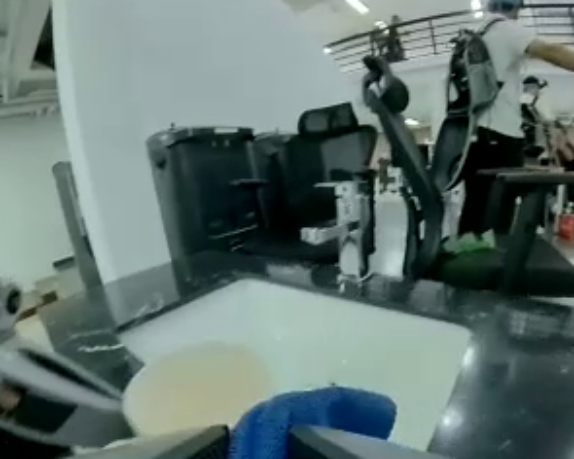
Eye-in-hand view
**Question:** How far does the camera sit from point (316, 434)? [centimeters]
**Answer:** about 8.5 cm

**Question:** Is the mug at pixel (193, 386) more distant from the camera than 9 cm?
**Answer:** yes

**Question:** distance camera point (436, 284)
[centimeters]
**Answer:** about 46.8 cm

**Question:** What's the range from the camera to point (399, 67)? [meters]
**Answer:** about 5.342 m

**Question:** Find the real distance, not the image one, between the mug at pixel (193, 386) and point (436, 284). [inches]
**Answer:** about 17.8 in

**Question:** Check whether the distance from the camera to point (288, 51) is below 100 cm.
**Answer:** no

